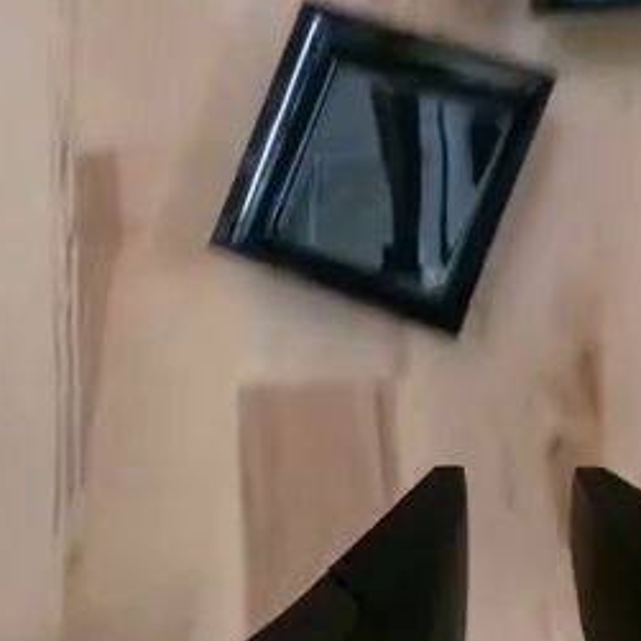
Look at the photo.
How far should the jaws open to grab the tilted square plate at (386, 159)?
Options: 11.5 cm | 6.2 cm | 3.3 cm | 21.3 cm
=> 6.2 cm
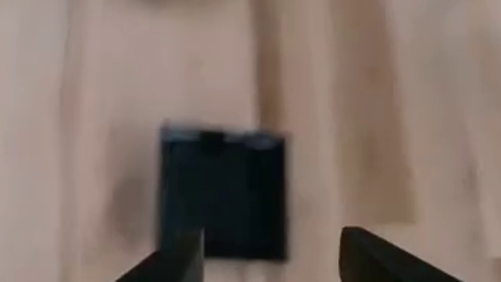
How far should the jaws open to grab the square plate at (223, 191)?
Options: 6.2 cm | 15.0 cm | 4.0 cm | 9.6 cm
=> 6.2 cm
